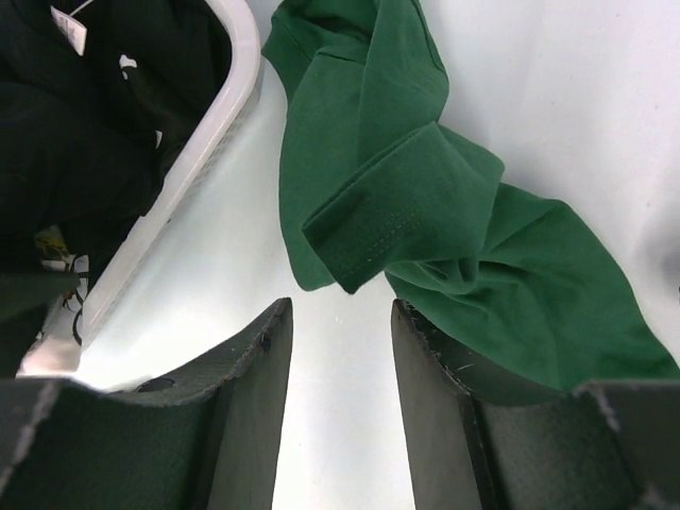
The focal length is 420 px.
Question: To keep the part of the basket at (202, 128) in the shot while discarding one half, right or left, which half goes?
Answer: right

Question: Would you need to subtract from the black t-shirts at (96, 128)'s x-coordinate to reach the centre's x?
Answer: no

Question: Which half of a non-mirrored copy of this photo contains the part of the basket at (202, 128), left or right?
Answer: left

